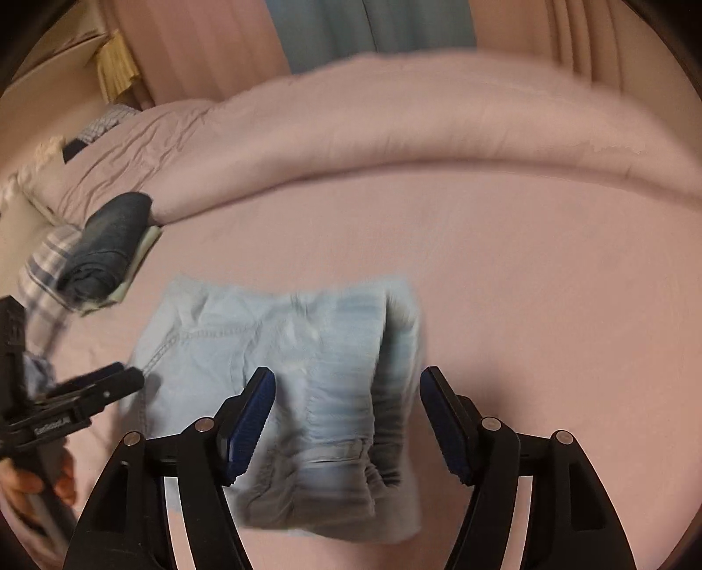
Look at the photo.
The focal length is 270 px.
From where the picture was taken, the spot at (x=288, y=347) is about 16 centimeters away.
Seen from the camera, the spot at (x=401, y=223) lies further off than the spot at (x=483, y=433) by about 21 centimeters.
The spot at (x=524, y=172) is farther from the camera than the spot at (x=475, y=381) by 13 centimeters.
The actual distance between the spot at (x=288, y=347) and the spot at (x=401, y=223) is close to 18 centimeters.
